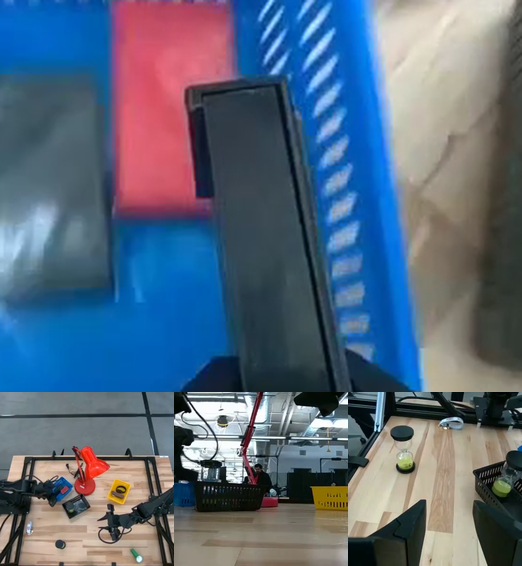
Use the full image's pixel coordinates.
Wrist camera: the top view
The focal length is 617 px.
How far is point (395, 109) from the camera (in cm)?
20.3
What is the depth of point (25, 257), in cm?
16.1
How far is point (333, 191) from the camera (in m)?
0.149
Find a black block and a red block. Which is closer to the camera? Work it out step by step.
Black block: at (272, 284), depth ≈ 8.5 cm
Red block: at (150, 103), depth ≈ 17.0 cm
Compare the depths: 8.5 < 17.0
Closer to the camera: black block
